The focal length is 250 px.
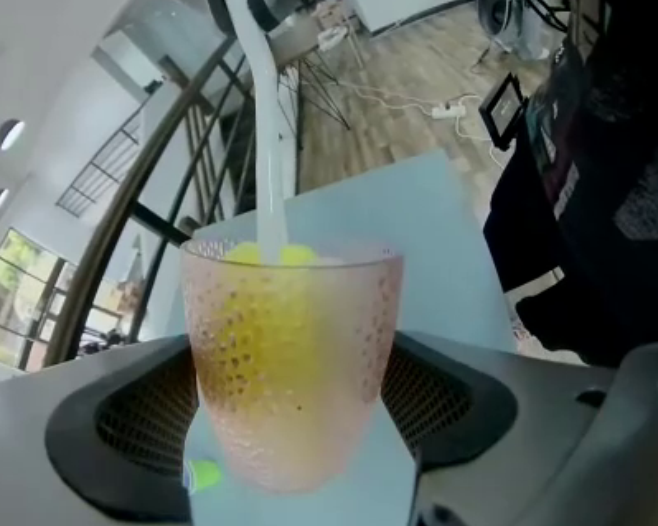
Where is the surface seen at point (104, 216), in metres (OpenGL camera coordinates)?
(-0.713, 0.118, -0.599)

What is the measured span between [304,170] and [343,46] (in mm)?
2374

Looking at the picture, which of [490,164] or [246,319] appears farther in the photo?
[490,164]

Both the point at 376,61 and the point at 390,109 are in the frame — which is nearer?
the point at 390,109

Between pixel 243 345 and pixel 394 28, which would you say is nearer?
pixel 243 345

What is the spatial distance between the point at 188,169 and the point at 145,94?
12.881ft

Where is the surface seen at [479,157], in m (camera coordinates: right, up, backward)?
(0.913, 0.583, -1.316)

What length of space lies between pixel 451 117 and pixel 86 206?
8.031 meters

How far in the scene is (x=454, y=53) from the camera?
1.739m

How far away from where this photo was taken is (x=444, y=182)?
19.47 inches

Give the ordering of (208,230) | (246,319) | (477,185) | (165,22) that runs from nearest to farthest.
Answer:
1. (246,319)
2. (208,230)
3. (477,185)
4. (165,22)

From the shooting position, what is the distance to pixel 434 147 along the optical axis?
1.468 meters

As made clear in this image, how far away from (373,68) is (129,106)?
12.988 feet

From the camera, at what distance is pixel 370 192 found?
567 mm

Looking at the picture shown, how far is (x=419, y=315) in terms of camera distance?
0.426 m

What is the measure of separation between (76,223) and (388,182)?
8.453 metres

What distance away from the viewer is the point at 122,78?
2452mm

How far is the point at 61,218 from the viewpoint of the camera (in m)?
4.471

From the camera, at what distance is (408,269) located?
467 millimetres

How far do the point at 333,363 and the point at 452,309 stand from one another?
39.9cm

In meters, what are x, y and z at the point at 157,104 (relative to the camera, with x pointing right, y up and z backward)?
(-2.149, 1.951, -2.266)

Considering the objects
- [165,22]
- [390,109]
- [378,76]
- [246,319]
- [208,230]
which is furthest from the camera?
[165,22]

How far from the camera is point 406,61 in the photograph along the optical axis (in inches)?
77.87
